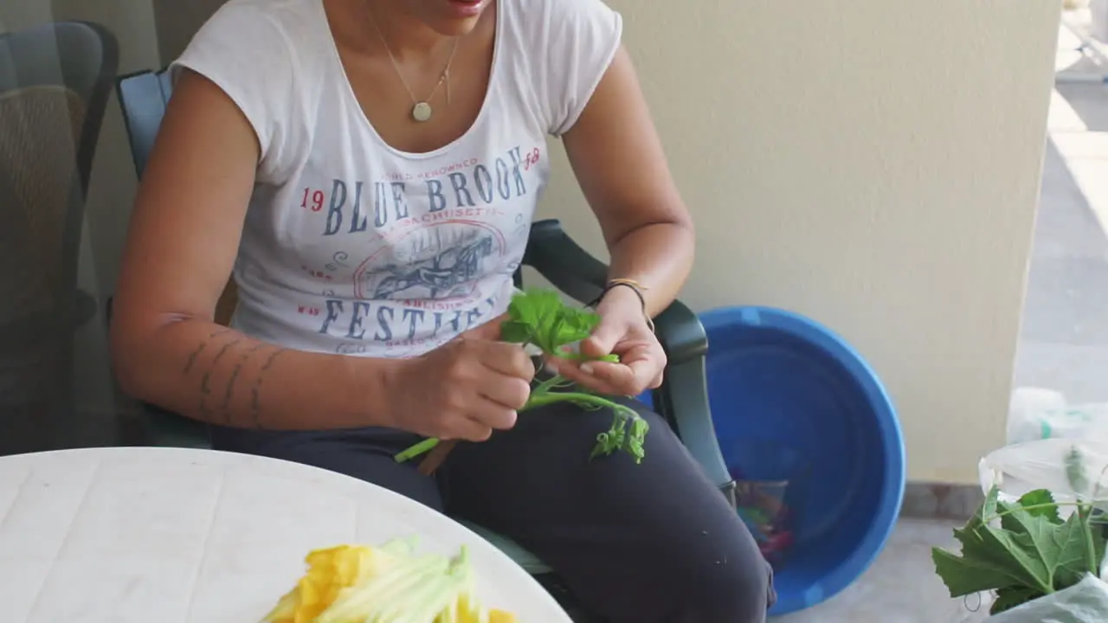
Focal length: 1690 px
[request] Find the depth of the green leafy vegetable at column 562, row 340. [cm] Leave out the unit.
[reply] 152
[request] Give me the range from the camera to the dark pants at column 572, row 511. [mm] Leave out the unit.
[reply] 1587
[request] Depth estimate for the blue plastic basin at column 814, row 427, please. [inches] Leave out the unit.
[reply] 86
